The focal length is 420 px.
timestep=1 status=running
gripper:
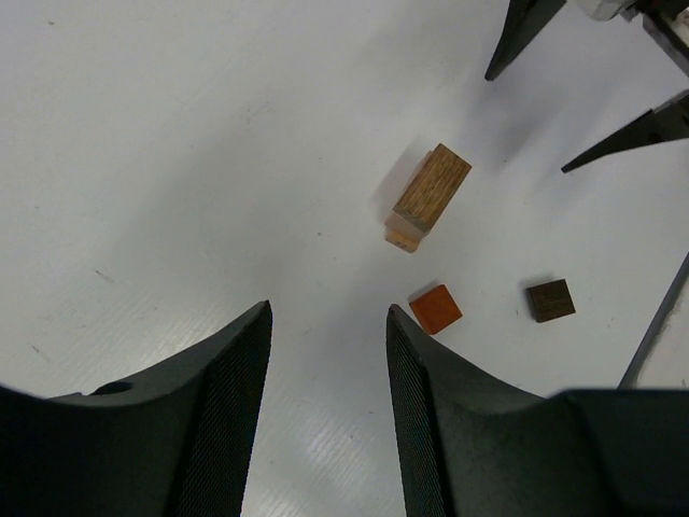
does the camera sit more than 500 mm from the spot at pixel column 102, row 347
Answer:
no
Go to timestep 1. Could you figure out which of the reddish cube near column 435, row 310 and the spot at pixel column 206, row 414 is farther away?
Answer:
reddish cube near column 435, row 310
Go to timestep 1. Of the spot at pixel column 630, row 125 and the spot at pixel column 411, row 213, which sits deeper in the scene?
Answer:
spot at pixel column 411, row 213
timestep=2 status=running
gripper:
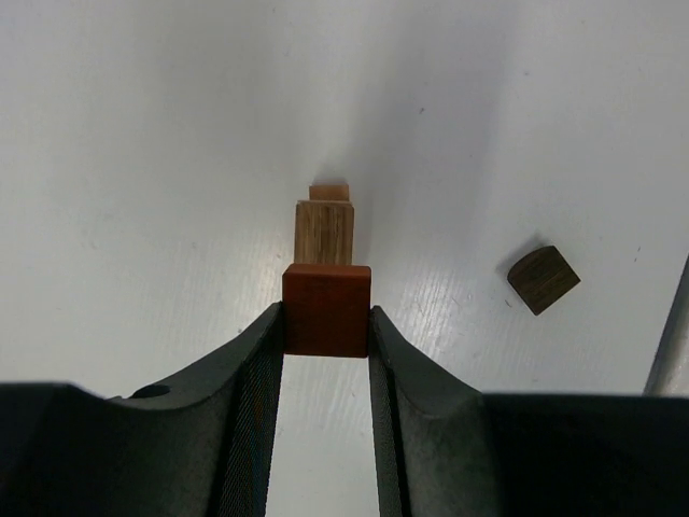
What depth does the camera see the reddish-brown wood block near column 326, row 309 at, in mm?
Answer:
137
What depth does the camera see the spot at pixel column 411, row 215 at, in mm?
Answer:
271
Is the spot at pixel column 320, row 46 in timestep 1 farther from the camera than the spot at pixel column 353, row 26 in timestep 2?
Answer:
yes
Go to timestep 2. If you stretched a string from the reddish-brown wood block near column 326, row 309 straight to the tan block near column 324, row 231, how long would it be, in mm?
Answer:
84
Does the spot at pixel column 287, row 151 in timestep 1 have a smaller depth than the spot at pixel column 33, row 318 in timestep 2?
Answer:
no
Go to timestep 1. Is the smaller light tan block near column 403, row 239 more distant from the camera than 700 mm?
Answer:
no
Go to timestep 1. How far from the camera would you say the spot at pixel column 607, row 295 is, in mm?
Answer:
373
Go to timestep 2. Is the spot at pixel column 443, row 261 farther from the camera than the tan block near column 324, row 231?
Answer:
yes
